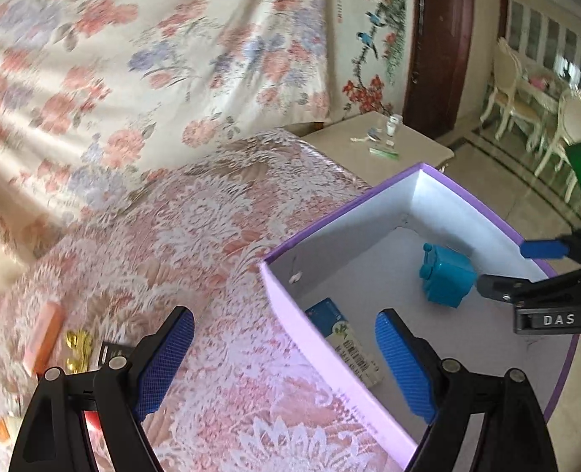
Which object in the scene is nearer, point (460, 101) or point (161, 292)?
point (161, 292)

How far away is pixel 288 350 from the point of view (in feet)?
0.900

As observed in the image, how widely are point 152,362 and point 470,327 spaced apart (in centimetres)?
34.7

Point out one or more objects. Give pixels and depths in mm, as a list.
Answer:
- floral curtain (119, 54): 403 mm

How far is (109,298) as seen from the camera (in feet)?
1.073

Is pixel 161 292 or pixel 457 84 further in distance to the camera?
pixel 457 84

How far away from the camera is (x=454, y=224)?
11.55 inches

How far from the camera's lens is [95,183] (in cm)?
57.5

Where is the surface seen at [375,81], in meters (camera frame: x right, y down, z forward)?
(0.415, -0.748, 1.052)

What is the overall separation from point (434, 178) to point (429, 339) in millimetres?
199

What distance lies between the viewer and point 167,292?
330mm

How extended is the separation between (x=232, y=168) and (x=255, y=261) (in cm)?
23.3

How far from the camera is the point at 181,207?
440 mm

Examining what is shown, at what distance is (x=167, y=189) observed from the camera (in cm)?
48.1

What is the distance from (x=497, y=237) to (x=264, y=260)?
273 millimetres

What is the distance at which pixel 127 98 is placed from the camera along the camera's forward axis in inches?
19.44

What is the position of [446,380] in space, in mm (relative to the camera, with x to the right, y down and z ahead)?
(50, 46, 63)
